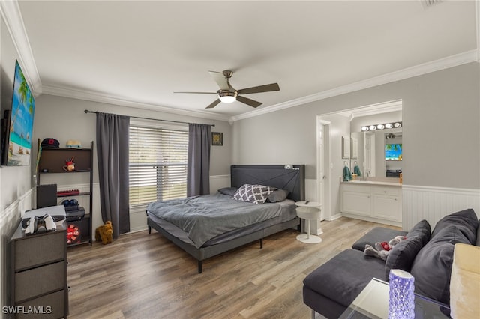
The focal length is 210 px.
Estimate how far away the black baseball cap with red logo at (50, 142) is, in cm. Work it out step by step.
Opposite edges: (41, 142), (59, 143)
Actual span ~ 28.5 cm
Apparent span = sqrt((59 - 41)**2 + (143 - 142)**2) = 18 px
Depth = focal length * actual span / apparent span = 210 * 28.5 / 18 = 332.5 cm
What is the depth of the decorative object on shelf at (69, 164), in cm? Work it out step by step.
Opposite edges: (72, 156), (72, 171)
Actual span ~ 24.9 cm
Apparent span = 171 - 156 = 15 px
Depth = focal length * actual span / apparent span = 210 * 24.9 / 15 = 348.6 cm
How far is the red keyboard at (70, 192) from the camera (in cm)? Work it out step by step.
Opposite edges: (57, 194), (80, 191)
Actual span ~ 37.1 cm
Apparent span = sqrt((80 - 57)**2 + (194 - 191)**2) = 23 px
Depth = focal length * actual span / apparent span = 210 * 37.1 / 23 = 338.7 cm
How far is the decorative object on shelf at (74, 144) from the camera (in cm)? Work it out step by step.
Opposite edges: (65, 143), (81, 144)
Actual span ~ 25.1 cm
Apparent span = sqrt((81 - 65)**2 + (144 - 143)**2) = 16 px
Depth = focal length * actual span / apparent span = 210 * 25.1 / 16 = 329.4 cm
